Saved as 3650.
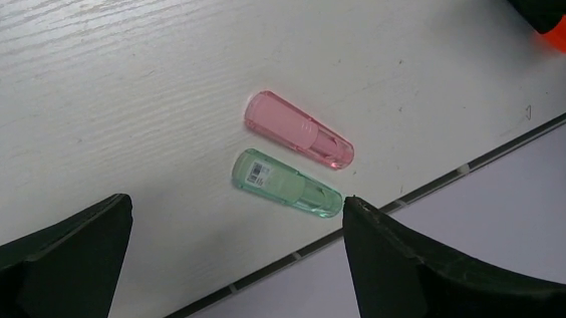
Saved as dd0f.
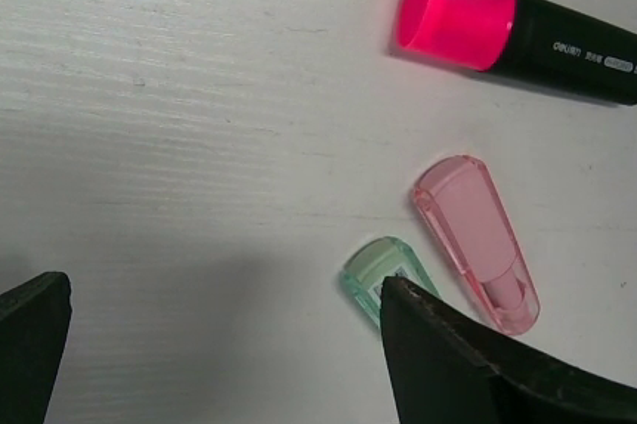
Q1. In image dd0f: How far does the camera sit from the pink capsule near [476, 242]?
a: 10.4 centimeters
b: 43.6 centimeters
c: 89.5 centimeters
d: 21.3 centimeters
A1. d

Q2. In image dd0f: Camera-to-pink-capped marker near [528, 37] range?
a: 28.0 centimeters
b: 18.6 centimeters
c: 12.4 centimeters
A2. b

